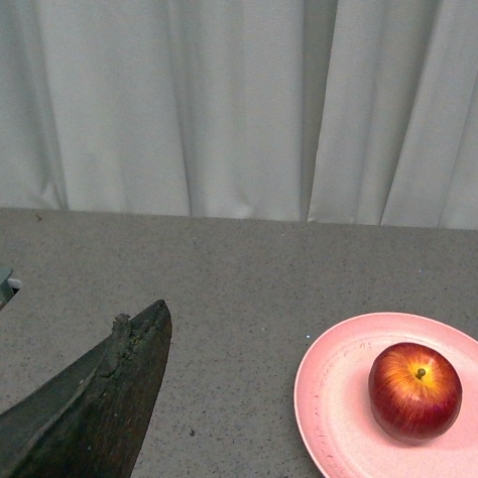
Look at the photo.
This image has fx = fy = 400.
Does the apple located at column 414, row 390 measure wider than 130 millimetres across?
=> no
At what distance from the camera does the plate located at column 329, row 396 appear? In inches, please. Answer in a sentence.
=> The camera sees the plate located at column 329, row 396 at a depth of 15.7 inches.
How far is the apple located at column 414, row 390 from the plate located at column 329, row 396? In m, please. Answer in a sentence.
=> The Euclidean distance from the apple located at column 414, row 390 to the plate located at column 329, row 396 measures 0.098 metres.
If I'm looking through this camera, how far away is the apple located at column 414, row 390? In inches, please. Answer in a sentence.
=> The apple located at column 414, row 390 has a depth from the camera of 13.2 inches.
